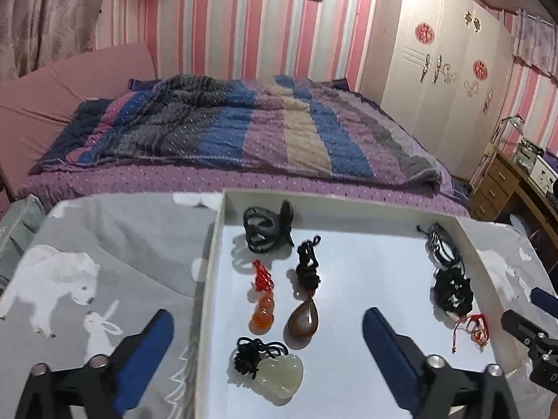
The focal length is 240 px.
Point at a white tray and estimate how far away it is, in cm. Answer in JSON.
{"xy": [372, 256], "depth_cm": 25.8}
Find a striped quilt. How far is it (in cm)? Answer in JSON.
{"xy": [296, 126], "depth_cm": 104.6}
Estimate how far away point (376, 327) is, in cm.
9.7
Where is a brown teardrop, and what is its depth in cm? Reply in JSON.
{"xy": [302, 323], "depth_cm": 18.7}
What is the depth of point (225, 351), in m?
0.176
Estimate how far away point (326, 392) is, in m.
0.159
